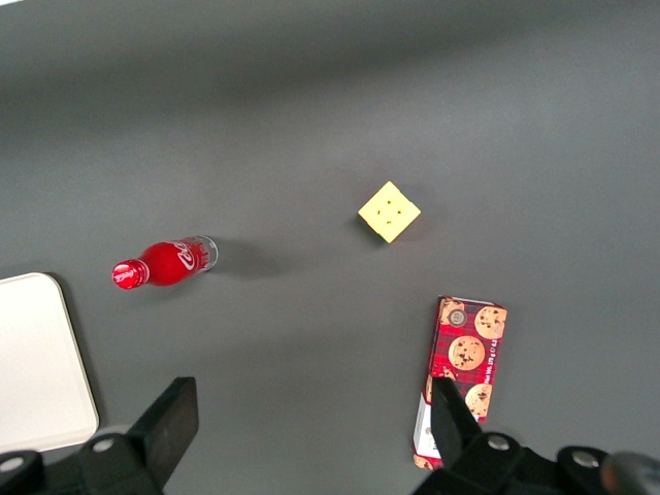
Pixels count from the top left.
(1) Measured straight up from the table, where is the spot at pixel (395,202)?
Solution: Approximately 5.6cm
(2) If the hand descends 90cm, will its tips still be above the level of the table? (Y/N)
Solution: N
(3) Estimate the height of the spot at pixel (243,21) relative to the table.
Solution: Approximately 0.0cm
